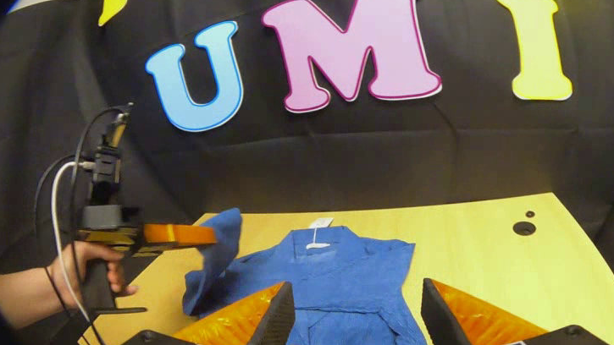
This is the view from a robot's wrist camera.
Query: Let me know the depth of the yellow wooden table near [534, 281]. Use m. Return JSON.
Result: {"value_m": 0.301}
Query: Tell me which of the blue buttoned garment near [348, 340] and the point at [213, 32] is more distant from the lens. Return JSON.
Result: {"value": "point at [213, 32]"}
Query: camera to the point at [394, 331] distance pls
Use m. Return JSON.
Result: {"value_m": 0.320}
Query: Is the point at [394, 224] nearer to the point the photo was taken from than the point at [538, 331]? Return JSON.
Result: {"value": false}
Query: How far is the point at [394, 331] away from the blue buttoned garment near [348, 340]? Use m. Return JSON.
Result: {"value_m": 0.070}
Query: Measure the straight-line distance from the yellow wooden table near [534, 281] to the point at [366, 253]. Use m. Return JSON.
Result: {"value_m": 0.344}
Query: depth of the point at [366, 253]
Use m. Return JSON.
Result: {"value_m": 0.531}
